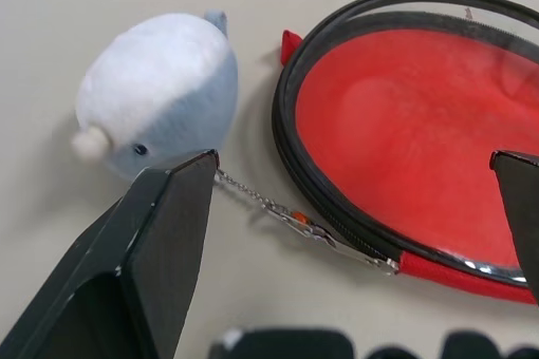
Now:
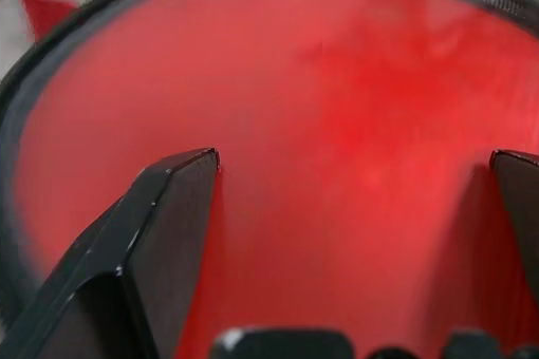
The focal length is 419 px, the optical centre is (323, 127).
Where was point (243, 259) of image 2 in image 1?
[413, 185]
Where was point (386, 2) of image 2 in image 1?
[486, 61]
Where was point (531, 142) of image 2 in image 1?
out of view
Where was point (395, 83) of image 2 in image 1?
[491, 109]
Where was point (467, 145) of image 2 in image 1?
[531, 146]
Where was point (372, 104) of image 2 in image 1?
[478, 119]
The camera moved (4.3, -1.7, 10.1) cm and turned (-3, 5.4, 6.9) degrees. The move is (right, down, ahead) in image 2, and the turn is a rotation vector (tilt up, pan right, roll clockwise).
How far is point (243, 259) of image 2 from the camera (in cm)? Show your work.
Match in image 1: (413, 185)
Lens distortion: small
Without the rotation = (413, 185) rotated by (3, -5.4, -6.9) degrees = (377, 153)
Disparity in x = 377 - 243 = 134 px
Pixels from centre = 377 - 323 = 54 px
Depth = (focal length · move right - pixels from centre · move ahead) / disparity = (419 · 4.3 - 54 · 10.1) / 134 = (1801.7 - 545.4) / 134 = 1256.3 / 134 = 9.4 cm
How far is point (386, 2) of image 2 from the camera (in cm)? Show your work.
Match in image 1: (486, 61)
Lens distortion: small
Without the rotation = (486, 61) rotated by (3, -5.4, -6.9) degrees = (433, 24)
Disparity in x = 433 - 386 = 47 px
Pixels from centre = 433 - 323 = 110 px
Depth = (focal length · move right - pixels from centre · move ahead) / disparity = (419 · 4.3 - 110 · 10.1) / 47 = (1801.7 - 1111) / 47 = 690.7 / 47 = 14.7 cm
